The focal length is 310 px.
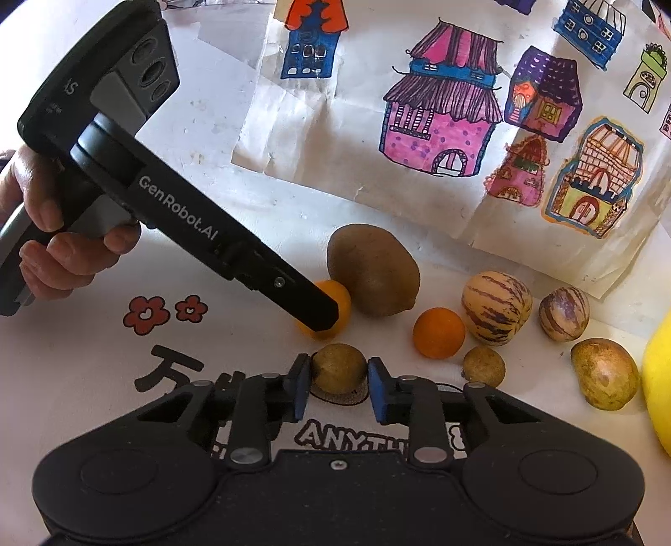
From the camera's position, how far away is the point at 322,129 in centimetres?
20.2

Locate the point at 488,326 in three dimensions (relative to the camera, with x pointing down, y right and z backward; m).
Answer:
(0.024, 0.098, -0.189)

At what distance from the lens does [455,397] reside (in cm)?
9.0

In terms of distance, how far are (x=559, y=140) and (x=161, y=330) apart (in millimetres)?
297

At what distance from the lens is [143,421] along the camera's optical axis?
0.197 feet

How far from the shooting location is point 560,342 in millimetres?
228

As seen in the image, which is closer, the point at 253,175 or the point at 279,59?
the point at 279,59

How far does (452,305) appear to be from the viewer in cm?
23.1

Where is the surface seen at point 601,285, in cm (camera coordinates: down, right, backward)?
(-0.5, 26.4, -23.4)

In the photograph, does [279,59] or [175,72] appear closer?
[175,72]

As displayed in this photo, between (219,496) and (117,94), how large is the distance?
0.167 meters

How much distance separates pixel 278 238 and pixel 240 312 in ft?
0.252

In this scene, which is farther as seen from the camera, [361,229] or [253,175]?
[253,175]

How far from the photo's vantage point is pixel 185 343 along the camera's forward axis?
16.6 centimetres

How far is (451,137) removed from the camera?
0.188 metres

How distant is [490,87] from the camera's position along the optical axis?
15.7cm

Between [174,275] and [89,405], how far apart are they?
0.108m

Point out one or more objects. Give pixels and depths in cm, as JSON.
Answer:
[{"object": "small brown fruit", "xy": [339, 368], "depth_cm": 15.3}, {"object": "white printed tablecloth", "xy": [105, 360], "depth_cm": 14.3}]
